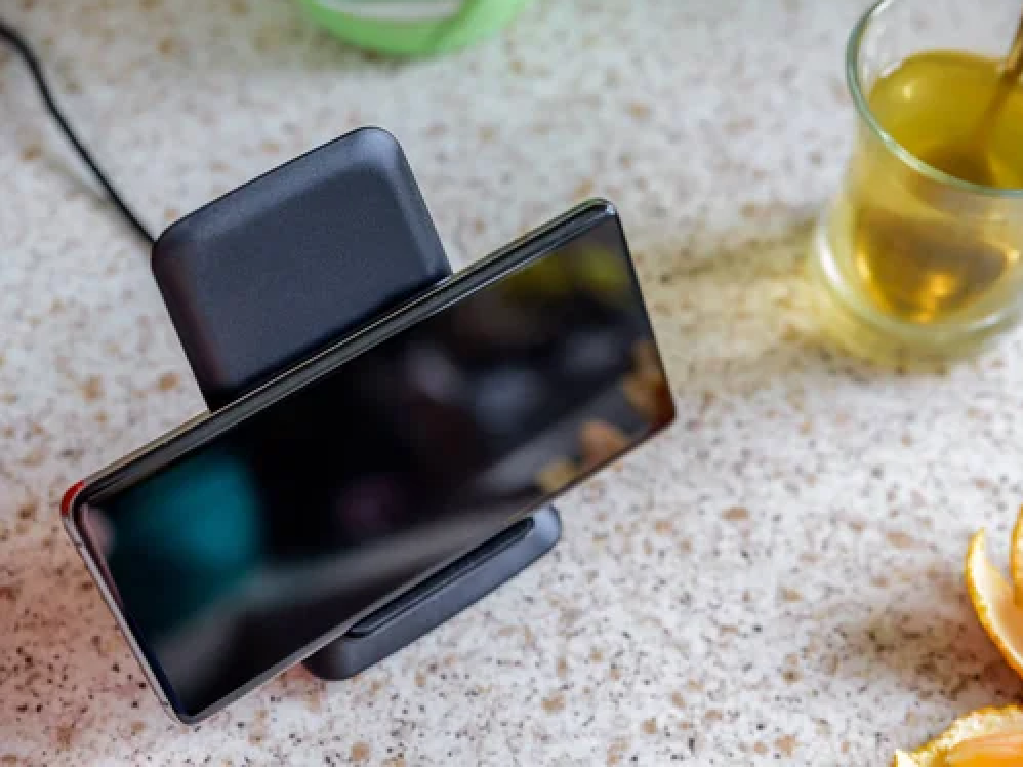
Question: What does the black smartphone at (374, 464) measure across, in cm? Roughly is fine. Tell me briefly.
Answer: Something like 6 cm.

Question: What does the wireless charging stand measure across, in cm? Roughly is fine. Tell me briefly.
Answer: Something like 7 cm.

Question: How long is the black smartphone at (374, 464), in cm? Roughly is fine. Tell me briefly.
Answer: It measures roughly 15 cm.

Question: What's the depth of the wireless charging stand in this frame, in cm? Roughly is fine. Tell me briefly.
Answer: Approximately 49 cm.

